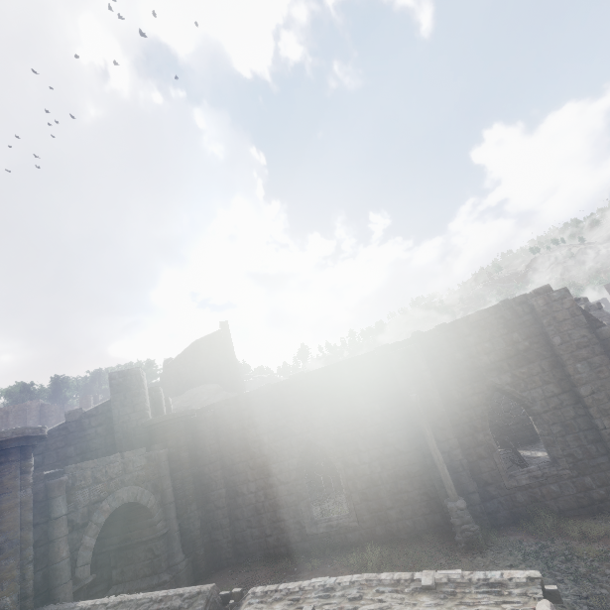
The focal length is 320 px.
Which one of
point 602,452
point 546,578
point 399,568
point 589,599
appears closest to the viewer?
point 589,599

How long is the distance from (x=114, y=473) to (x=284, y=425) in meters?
6.35

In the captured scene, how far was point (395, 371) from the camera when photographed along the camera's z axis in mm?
12667

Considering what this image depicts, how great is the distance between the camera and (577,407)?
11.1 m

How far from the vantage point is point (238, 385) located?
157 feet

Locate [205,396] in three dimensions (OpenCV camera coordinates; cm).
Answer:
(-1273, 1184, 4052)

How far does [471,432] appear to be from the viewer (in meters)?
11.8

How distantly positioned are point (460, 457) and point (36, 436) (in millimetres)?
13172

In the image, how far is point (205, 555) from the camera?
41.9 ft

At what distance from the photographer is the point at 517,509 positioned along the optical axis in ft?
35.9

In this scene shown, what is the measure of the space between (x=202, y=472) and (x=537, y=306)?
1515cm

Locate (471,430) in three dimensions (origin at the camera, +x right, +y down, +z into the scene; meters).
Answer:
(6.13, 4.69, 11.83)

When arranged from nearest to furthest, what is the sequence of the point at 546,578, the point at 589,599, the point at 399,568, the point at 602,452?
the point at 589,599 → the point at 546,578 → the point at 399,568 → the point at 602,452

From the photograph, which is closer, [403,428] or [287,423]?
[403,428]

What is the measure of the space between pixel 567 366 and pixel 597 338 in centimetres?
157

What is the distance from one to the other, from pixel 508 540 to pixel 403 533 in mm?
3432

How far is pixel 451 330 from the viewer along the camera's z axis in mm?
12721

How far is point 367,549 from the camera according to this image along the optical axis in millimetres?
10305

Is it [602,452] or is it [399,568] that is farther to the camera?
[602,452]

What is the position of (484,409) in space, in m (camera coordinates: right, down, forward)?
(6.62, 3.89, 11.85)

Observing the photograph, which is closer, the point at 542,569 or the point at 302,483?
the point at 542,569

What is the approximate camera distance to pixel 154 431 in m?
14.0

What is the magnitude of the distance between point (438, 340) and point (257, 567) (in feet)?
36.3
